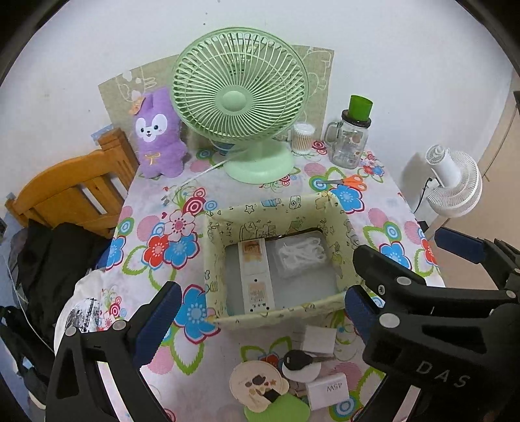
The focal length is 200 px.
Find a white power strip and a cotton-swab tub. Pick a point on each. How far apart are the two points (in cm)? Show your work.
White power strip: at (255, 275), depth ≈ 28.8 cm
Cotton-swab tub: at (302, 138), depth ≈ 45.6 cm
Gap in the image plane ≈ 31.2 cm
Depth gap = 45.6 - 28.8 = 16.8 cm
Total distance = √(gap in the image plane² + depth gap²) = √(31.2² + 16.8²) = 35.4 cm
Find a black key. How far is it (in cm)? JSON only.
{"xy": [297, 360], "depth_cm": 22.2}
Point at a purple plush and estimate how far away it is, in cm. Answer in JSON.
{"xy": [156, 136], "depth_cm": 37.6}
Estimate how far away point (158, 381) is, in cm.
21.2
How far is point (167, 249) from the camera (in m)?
0.349
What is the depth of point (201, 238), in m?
0.361
